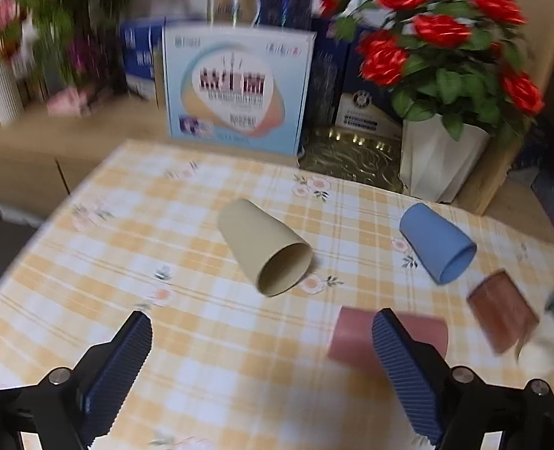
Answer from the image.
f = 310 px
Camera distance of the pink cup near 358,341?
Answer: approximately 252 mm
In this picture, how far from the camera is the blue cup near 438,243?
Answer: approximately 352 mm
From the camera's point of view, is the spot at 513,114 or the spot at 100,100 farther away?
Answer: the spot at 100,100
Is the distance from the camera to the spot at 281,241 smaller than the distance from the camera to the blue-white box near 237,85? Write 1 for yes and 0 for no.
Answer: 1
Looking at this photo, what's the depth of the beige cup near 267,253?
Answer: approximately 294 mm
Would you say the spot at 121,41 is behind the spot at 399,194, depth-wise, from the camera's view? Write 1 for yes and 0 for no.
Answer: 1
How far does the camera sit from the spot at 423,319?
Answer: approximately 255 mm
